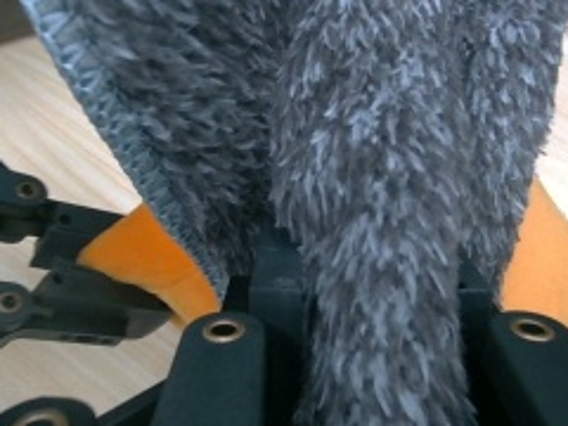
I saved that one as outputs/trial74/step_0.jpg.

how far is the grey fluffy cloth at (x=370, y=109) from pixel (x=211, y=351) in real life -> Just about 1.6 in.
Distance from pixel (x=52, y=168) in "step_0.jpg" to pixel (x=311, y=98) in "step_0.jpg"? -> ~8.1 in
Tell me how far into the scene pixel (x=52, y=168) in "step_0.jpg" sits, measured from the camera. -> It's about 9.9 in away.
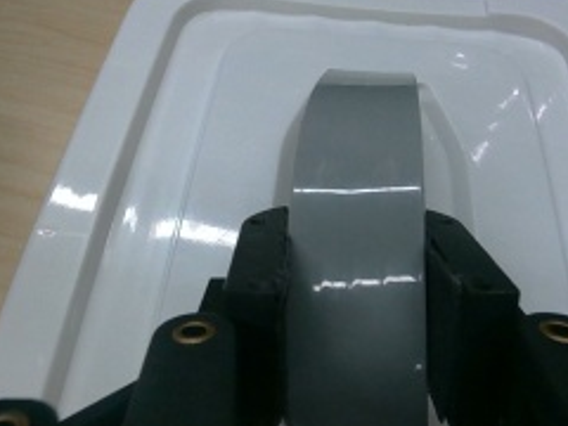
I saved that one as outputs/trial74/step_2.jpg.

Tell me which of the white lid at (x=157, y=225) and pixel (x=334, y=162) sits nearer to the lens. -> That would be pixel (x=334, y=162).
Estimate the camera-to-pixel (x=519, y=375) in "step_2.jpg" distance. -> 2.7 in from the camera.
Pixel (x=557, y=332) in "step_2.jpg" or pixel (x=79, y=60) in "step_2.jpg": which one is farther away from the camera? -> I'd go with pixel (x=79, y=60) in "step_2.jpg".
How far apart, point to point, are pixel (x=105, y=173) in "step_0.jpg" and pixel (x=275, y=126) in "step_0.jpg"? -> Best guess: 7.3 in.
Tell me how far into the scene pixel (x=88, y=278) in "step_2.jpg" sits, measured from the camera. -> I'd say 5.1 in.
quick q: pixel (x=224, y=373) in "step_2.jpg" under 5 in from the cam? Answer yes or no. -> yes
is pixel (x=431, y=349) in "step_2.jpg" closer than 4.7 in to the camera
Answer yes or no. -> yes
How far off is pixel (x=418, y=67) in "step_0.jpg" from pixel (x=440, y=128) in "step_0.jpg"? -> I get 0.4 in.
